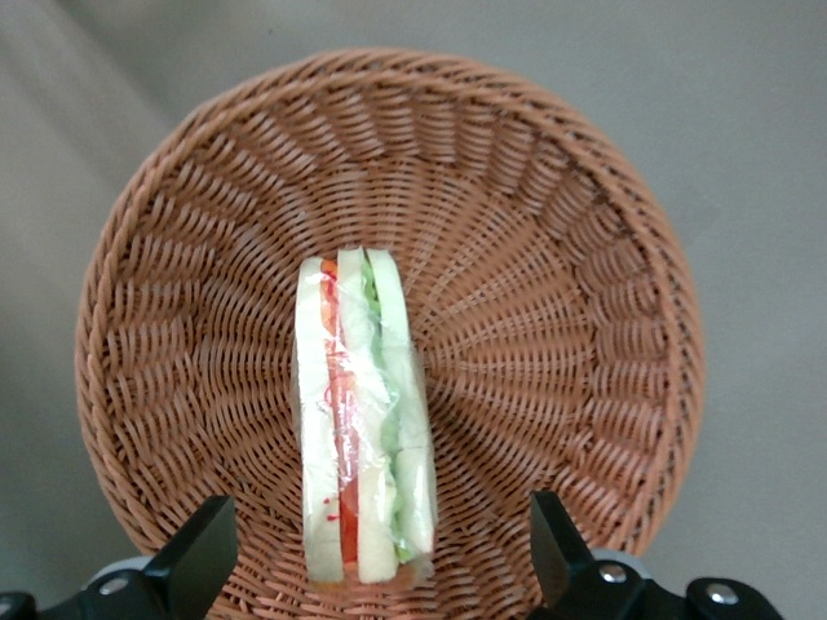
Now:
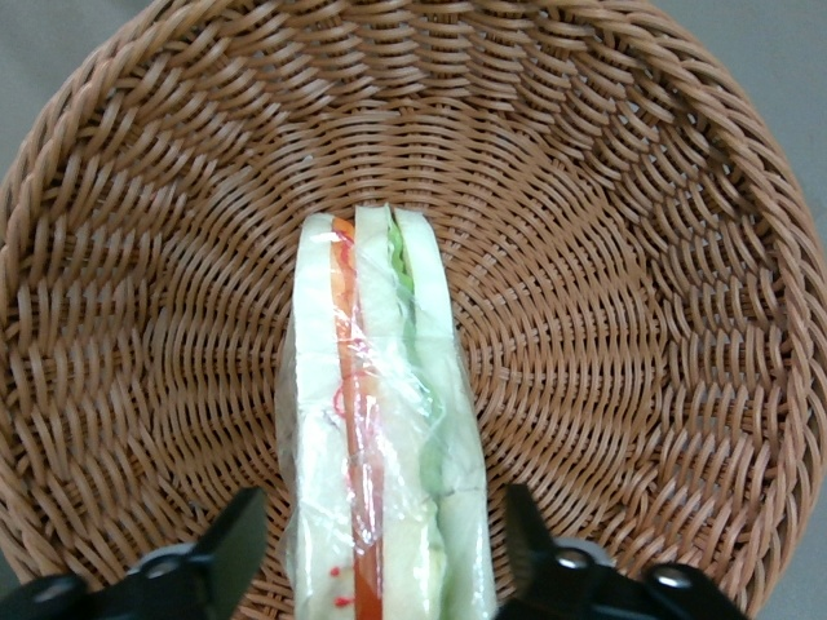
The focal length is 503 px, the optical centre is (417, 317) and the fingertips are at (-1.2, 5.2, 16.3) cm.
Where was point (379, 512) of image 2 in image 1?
[354, 464]
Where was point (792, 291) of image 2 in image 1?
[662, 290]
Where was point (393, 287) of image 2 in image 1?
[365, 311]
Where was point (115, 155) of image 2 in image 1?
[163, 230]
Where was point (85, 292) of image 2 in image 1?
[150, 329]
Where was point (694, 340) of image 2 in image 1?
[610, 328]
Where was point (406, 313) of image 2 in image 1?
[374, 330]
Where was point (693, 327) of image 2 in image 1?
[608, 318]
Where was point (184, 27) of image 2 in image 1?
[203, 139]
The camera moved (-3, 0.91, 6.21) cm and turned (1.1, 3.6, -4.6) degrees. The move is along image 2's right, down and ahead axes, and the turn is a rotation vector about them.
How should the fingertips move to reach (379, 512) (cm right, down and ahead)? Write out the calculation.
Match in image 1: (354, 464)
Lens distortion: small
With the camera's turn undone = (354, 464) rotated by (-1.1, -3.6, 4.6) degrees = (309, 469)
Parallax in x = 309 − 379 = -70 px
Pixels from centre = 309 − 417 = -108 px
Depth = (focal length × move right − pixels from centre × move ahead) ÷ parallax = (503 × (-3) − (-108) × 6.21) ÷ (-70) = (-1509 − (-670.68)) ÷ (-70) = -838.32 ÷ (-70) = 12.0 cm
Right of the camera = (x − centre x) × depth ÷ focal length = (379 − 417) × 12.0 ÷ 503 = -0.9 cm
Down from the camera = (y − centre y) × depth ÷ focal length = (512 − 317) × 12.0 ÷ 503 = 4.7 cm
From the fingertips = (right, down, depth) − fingertips = (-0.9, 4.7, 12.0) − (-1.2, 5.2, 16.3) = (0.3, -0.5, -4.3) cm
Would closing now pinch that exact spot? maybe
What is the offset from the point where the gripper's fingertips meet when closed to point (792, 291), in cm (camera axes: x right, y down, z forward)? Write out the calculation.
Match in image 1: (662, 290)
Lens distortion: small
With the camera's turn undone = (662, 290) rotated by (-1.1, -3.6, 4.6) degrees = (625, 318)
Parallax in x = 625 − 792 = -167 px
Pixels from centre = 625 − 417 = 208 px
Depth = (focal length × move right − pixels from centre × move ahead) ÷ parallax = (503 × (-3) − 208 × 6.21) ÷ (-167) = (-1509 − 1291.68) ÷ (-167) = -2800.68 ÷ (-167) = 16.8 cm
Right of the camera ≈ 12.7 cm
Down from the camera ≈ -0.9 cm
From the fingertips = (right, down, depth) − fingertips = (12.7, -0.9, 16.8) − (-1.2, 5.2, 16.3) = (13.9, -6.1, 0.5) cm
Would closing now pinch that exact spot? no
